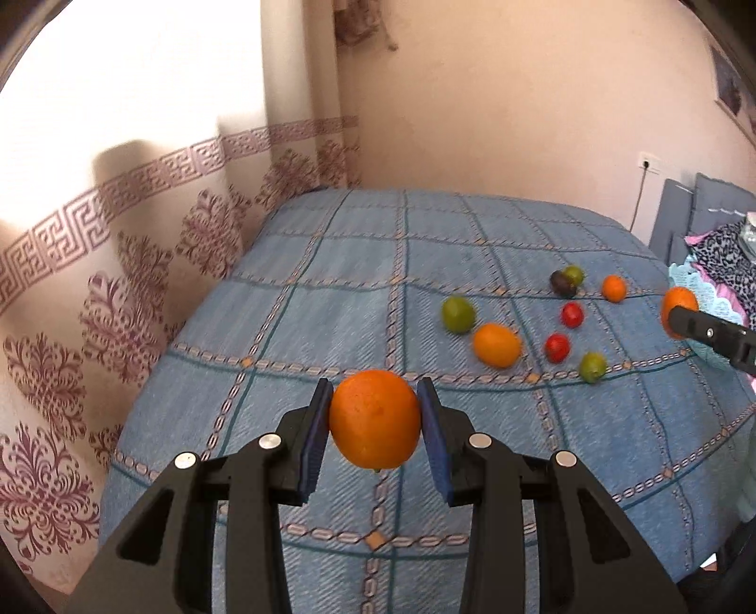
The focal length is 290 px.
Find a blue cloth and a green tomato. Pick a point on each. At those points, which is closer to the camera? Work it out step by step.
Blue cloth: at (342, 284), depth ~ 33.3 cm
Green tomato: at (458, 314), depth ~ 25.6 cm
Comparison: 25.6 < 33.3
Answer: green tomato
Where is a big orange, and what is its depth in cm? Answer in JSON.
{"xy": [373, 418], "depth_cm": 9.3}
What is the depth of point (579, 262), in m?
0.37
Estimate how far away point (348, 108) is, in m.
1.00
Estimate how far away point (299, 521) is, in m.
0.14
